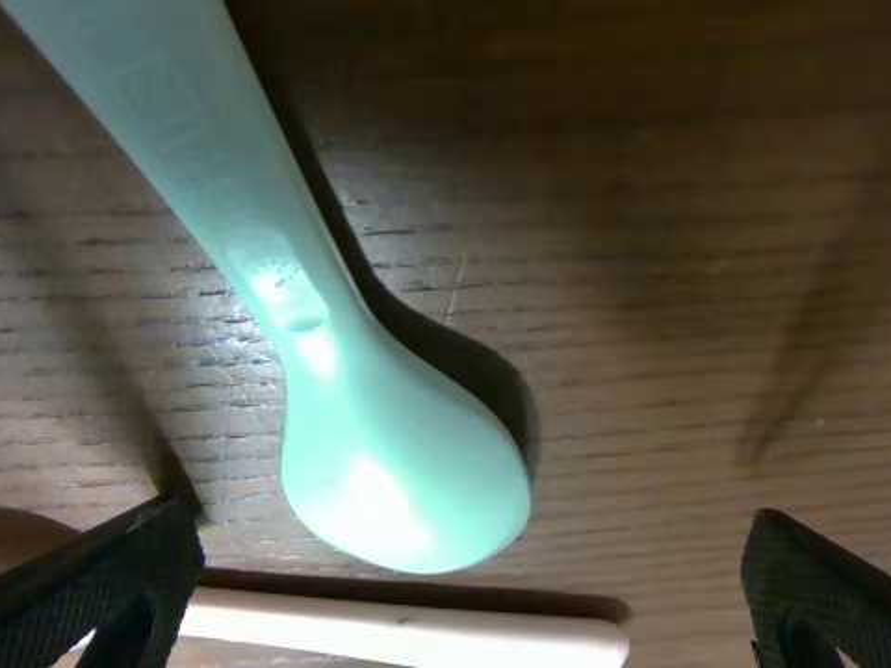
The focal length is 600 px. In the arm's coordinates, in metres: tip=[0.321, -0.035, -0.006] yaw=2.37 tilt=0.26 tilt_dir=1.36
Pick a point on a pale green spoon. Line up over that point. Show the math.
Pale green spoon: at (403, 472)
Going straight down, the gripper lands at: (461, 552)
Error right in the picture: about -0.007 m
Error up in the picture: about 0.021 m
Picture right, in the arm's axes = (cos(yaw), sin(yaw)) = (cos(2.37), sin(2.37)) = (-0.717, 0.697)
Picture up, in the arm's axes = (-sin(yaw), cos(yaw)) = (-0.697, -0.717)
Move = error right * picture right + error up * picture up = -0.007 * (-0.717, 0.697) + 0.021 * (-0.697, -0.717) = (-0.010, -0.020) m
Goal = tip + move = (0.321, -0.035) + (-0.010, -0.020) = (0.311, -0.055) m
Length of the move = sqrt((-0.010)^2 + (-0.020)^2) = 0.022 m
Lined up before moving (within 0.02 m)? 0.022 >= 0.02, so no
